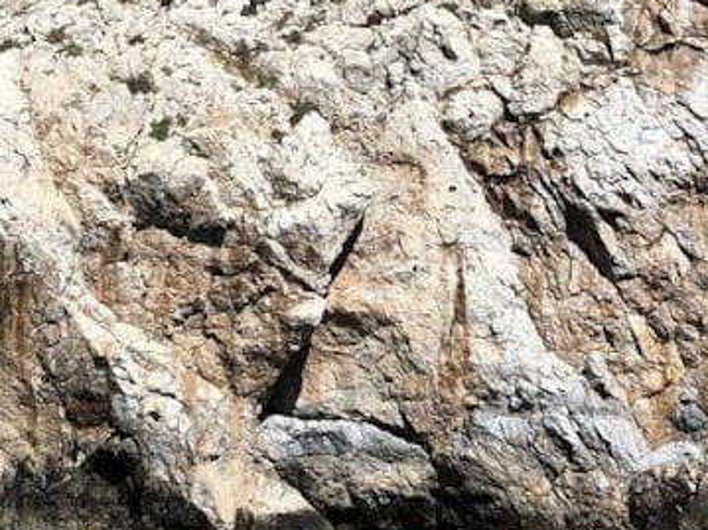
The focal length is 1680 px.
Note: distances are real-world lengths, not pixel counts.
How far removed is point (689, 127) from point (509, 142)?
4449mm

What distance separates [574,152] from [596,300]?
367 cm

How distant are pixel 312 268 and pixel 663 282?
8.69 metres

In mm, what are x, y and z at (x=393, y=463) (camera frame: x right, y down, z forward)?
(903, 4551, 38851)

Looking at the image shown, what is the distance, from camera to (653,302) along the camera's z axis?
41162mm

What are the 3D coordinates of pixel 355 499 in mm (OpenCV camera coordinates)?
(44, 5368, 38936)

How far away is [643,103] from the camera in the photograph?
4166cm

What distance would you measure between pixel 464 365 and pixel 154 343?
725cm

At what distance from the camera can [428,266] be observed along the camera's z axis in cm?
4008

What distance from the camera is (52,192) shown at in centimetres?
4026

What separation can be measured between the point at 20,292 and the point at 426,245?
963cm

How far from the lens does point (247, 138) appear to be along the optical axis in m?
40.7

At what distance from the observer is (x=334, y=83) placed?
42437 mm

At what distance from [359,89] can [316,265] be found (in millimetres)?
5467

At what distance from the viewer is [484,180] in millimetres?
41780

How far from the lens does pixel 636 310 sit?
41142 millimetres

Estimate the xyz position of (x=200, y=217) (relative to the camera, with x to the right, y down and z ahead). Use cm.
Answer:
(-365, -113, 3982)

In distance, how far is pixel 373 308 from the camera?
3976 centimetres
